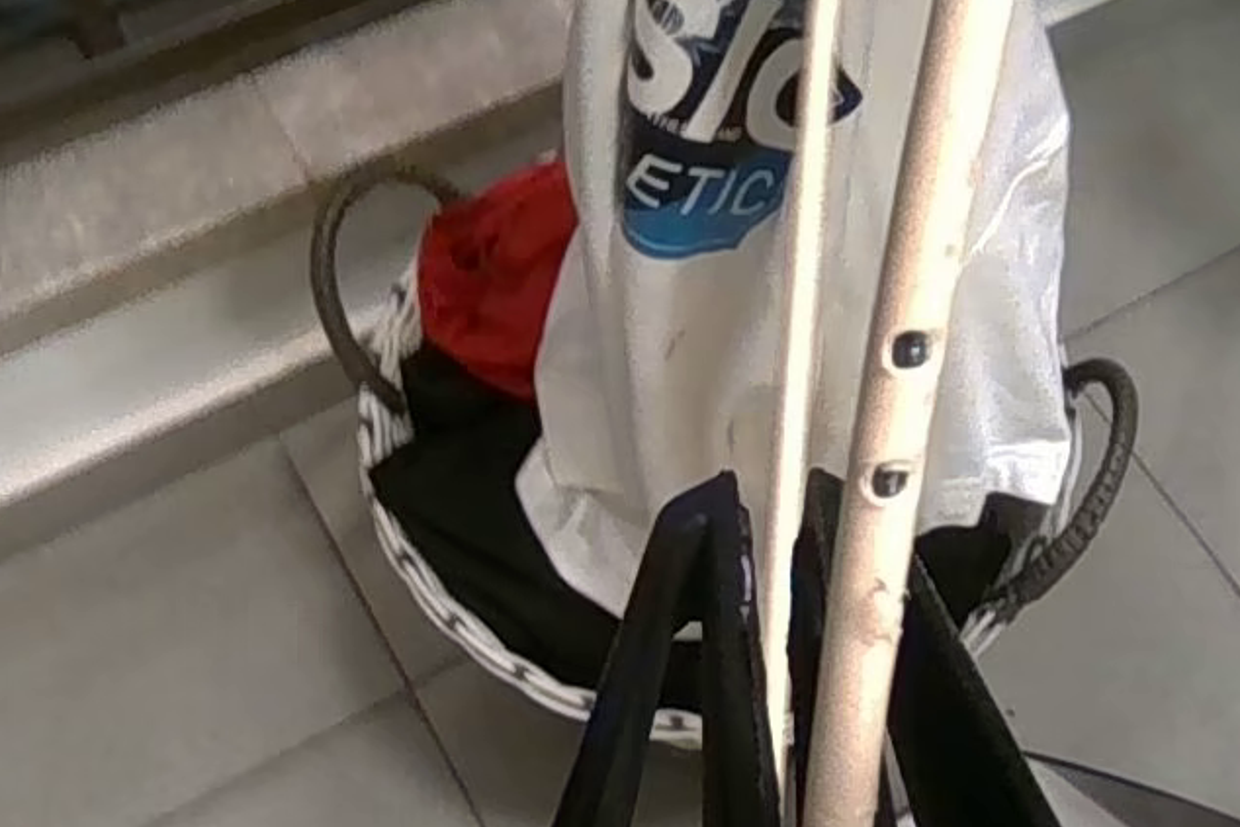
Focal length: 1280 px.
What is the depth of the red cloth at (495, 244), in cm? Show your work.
Actual size ≈ 11.2 cm
Opposite edges: (464, 368), (513, 175)
Apparent size = √((513 − 464)² + (368 − 175)²) = 199 px
Depth = focal length × actual size ÷ apparent size = 1280 × 11.2 ÷ 199 = 72.0 cm
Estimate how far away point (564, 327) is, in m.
0.581
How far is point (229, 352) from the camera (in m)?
0.922
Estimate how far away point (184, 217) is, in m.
0.768
